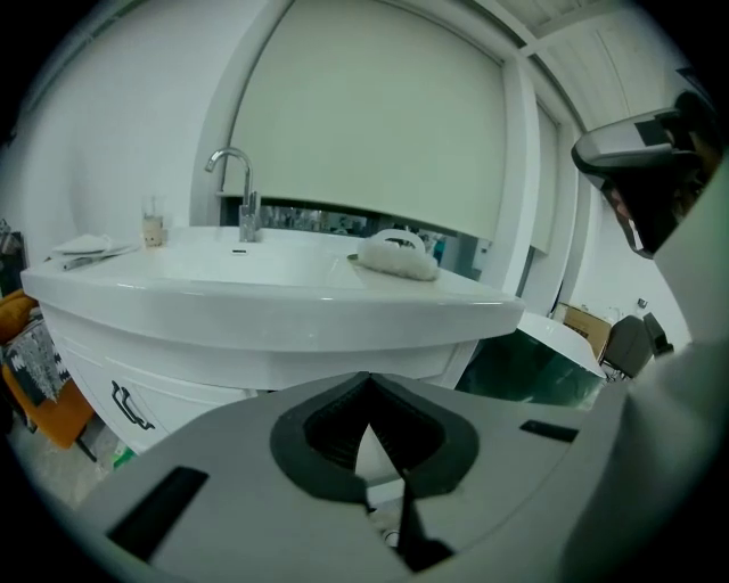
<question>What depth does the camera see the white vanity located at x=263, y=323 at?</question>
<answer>Around 4.5in</answer>
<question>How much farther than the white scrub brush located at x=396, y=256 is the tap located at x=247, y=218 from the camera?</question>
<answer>Around 2.4in</answer>
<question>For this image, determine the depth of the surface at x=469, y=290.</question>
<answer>Around 10.6in</answer>
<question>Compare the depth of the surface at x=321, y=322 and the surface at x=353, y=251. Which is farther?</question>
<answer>The surface at x=353, y=251</answer>
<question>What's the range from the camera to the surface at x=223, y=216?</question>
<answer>Around 24.8in</answer>
